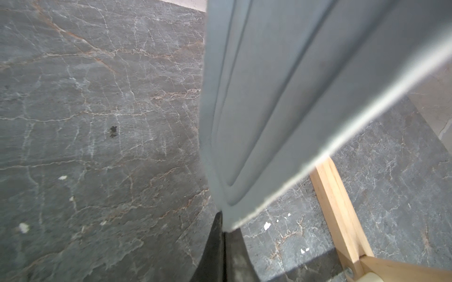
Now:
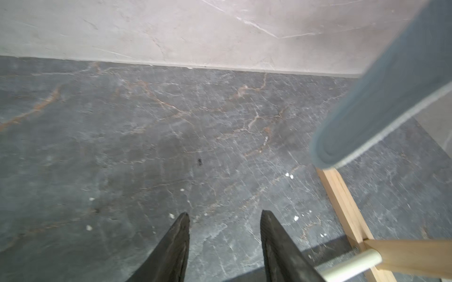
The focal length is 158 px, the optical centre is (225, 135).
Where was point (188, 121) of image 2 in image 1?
[106, 66]
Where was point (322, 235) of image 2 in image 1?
[303, 250]
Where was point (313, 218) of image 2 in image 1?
[293, 225]
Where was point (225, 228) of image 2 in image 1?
[138, 247]
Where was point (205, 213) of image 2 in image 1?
[103, 222]
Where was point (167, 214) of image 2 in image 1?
[14, 224]
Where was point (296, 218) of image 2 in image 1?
[267, 225]
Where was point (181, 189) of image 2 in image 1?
[61, 177]
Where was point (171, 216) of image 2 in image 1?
[23, 227]
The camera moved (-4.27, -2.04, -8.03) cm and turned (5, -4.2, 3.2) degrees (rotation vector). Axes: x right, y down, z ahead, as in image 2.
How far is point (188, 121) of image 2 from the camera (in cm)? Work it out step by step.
Match in image 1: (106, 66)
Lens distortion: small, but non-square pixels can throw off triangulation
Depth by eye: about 23.1 cm
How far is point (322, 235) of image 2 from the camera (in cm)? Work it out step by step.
Match in image 1: (303, 250)
Lens distortion: small, but non-square pixels can throw off triangulation
Depth by eye: about 20.1 cm
